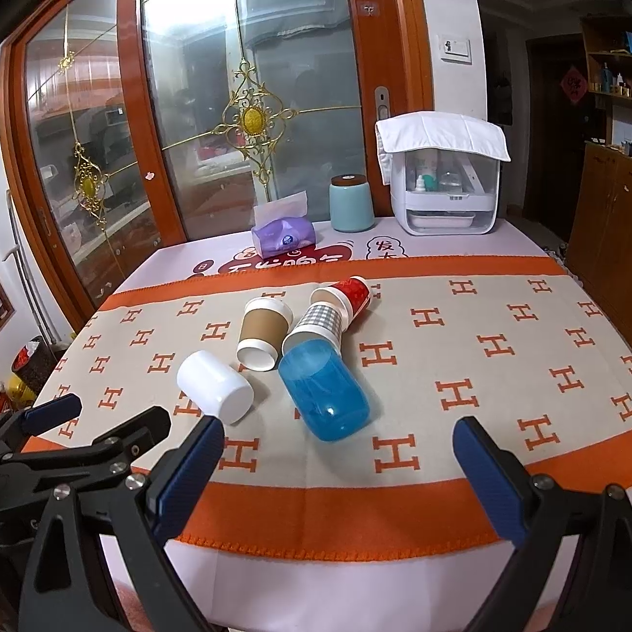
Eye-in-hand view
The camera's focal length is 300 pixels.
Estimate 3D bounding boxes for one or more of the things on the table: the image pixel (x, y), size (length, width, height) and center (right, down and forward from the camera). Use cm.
blue plastic cup: [327, 397], [10.1, 6.3, 6.2], [0.8, 8.7, 31.6] cm

